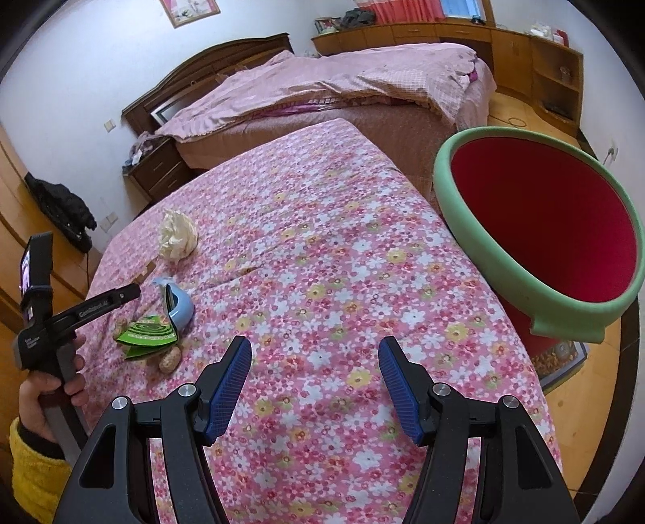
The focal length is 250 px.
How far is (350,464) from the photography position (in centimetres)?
10.1

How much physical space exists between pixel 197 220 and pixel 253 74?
89.52 inches

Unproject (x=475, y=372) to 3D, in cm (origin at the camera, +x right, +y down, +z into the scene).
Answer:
(8.4, 5.1, 10.6)

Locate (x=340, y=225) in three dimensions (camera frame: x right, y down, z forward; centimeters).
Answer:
(1.9, -4.1, 19.8)

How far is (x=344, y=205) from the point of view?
21.4 cm

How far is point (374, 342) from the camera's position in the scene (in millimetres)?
138

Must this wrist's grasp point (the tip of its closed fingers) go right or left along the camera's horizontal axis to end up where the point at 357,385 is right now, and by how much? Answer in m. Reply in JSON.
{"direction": "right", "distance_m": 0.021}

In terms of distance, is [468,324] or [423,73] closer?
[468,324]

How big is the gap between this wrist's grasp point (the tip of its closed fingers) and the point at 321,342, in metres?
0.020

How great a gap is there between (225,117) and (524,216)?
4.418 ft

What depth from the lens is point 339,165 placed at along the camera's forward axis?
0.258 m

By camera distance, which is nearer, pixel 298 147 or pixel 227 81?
pixel 298 147

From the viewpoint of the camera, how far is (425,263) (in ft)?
0.510

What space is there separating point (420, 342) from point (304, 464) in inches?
3.72

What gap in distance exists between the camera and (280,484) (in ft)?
0.336

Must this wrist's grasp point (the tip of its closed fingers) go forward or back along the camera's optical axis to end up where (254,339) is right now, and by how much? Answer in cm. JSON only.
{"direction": "forward", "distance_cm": 3.6}

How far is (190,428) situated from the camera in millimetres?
57

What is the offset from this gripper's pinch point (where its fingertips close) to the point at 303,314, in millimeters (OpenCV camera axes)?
(-10, -11, 36)

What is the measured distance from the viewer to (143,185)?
56.12 inches

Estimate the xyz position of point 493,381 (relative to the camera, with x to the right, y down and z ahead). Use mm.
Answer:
(93, 56, 99)

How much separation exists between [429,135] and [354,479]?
73.6 cm

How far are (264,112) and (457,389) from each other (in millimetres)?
1144

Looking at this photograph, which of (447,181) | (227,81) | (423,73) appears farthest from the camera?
(227,81)

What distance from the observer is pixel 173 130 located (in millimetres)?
1401

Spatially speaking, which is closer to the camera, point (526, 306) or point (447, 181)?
point (526, 306)

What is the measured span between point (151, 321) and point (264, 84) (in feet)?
6.027

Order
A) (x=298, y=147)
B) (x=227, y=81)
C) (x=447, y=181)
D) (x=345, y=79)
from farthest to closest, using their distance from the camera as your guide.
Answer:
(x=227, y=81)
(x=345, y=79)
(x=298, y=147)
(x=447, y=181)
